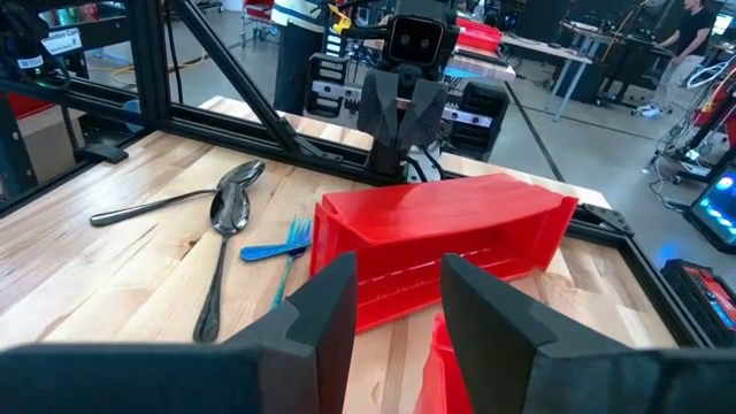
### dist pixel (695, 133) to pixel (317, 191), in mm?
Roughly 4442 mm.

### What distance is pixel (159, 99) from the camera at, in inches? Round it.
21 in, roughly.

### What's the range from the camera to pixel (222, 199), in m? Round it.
Estimated at 0.42 m.

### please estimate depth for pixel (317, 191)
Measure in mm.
It's 518 mm away.

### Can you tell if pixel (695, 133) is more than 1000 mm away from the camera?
Yes.

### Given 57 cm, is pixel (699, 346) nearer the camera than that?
Yes.

